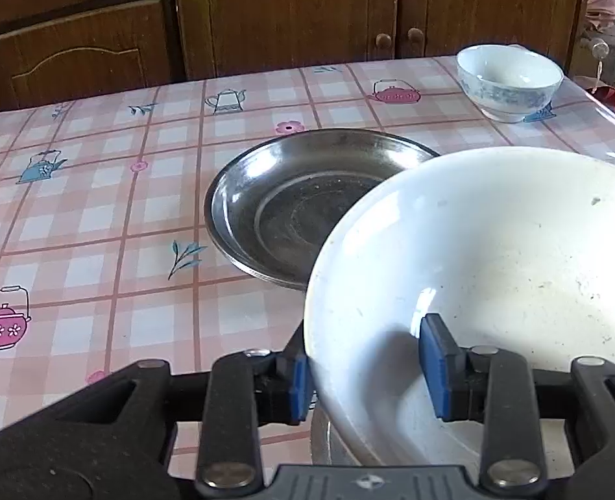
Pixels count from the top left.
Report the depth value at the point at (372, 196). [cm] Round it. 16 cm.
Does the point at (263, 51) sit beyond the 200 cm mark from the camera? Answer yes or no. No.
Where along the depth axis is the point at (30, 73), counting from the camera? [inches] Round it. 29 in.
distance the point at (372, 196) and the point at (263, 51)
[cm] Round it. 69 cm.
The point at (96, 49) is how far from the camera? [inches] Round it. 29 in.
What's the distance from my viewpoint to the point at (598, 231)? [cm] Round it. 16 cm.
